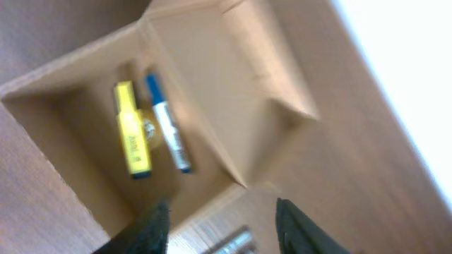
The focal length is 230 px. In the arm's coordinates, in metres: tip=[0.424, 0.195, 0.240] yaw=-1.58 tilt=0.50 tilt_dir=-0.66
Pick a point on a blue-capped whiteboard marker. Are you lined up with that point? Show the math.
Blue-capped whiteboard marker: pixel (170, 131)
Where the gripper would land: (171, 144)
Gap right in the picture ≈ 0.000 m
Gap up in the picture ≈ 0.019 m
Picture right, in the arm's axes = (cos(yaw), sin(yaw)) = (cos(-1.58), sin(-1.58)) = (-0.009, -1.000)
Picture up, in the arm's axes = (-sin(yaw), cos(yaw)) = (1.000, -0.009)
Move = gap right × picture right + gap up × picture up = 0.000 × (-0.009, -1.000) + 0.019 × (1.000, -0.009) = (0.019, 0.000) m
Target = tip + move = (0.424, 0.195) + (0.019, 0.000) = (0.443, 0.195) m
Distance to move = √(0.019² + 0.000²) = 0.019 m
Lined up (within 0.02 m)? 0.019 < 0.02, so yes
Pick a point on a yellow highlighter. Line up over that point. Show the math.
Yellow highlighter: pixel (134, 143)
Where the gripper would land: (171, 144)
Gap right in the picture ≈ -0.047 m
Gap up in the picture ≈ 0.007 m
Picture right, in the arm's axes = (cos(yaw), sin(yaw)) = (cos(-1.58), sin(-1.58)) = (-0.009, -1.000)
Picture up, in the arm's axes = (-sin(yaw), cos(yaw)) = (1.000, -0.009)
Move = gap right × picture right + gap up × picture up = -0.047 × (-0.009, -1.000) + 0.007 × (1.000, -0.009) = (0.007, 0.047) m
Target = tip + move = (0.424, 0.195) + (0.007, 0.047) = (0.431, 0.242) m
Distance to move = √(0.007² + 0.047²) = 0.048 m
Lined up already (within 0.02 m)? 0.048 ≥ 0.02, so no
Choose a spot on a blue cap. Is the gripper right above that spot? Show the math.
Blue cap: pixel (151, 78)
Where the gripper would land: (171, 144)
Gap right in the picture ≈ -0.026 m
Gap up in the picture ≈ 0.092 m
Picture right, in the arm's axes = (cos(yaw), sin(yaw)) = (cos(-1.58), sin(-1.58)) = (-0.009, -1.000)
Picture up, in the arm's axes = (-sin(yaw), cos(yaw)) = (1.000, -0.009)
Move = gap right × picture right + gap up × picture up = -0.026 × (-0.009, -1.000) + 0.092 × (1.000, -0.009) = (0.092, 0.025) m
Target = tip + move = (0.424, 0.195) + (0.092, 0.025) = (0.516, 0.220) m
Distance to move = √(0.092² + 0.025²) = 0.095 m
Lined up (within 0.02 m)? 0.095 ≥ 0.02, so no
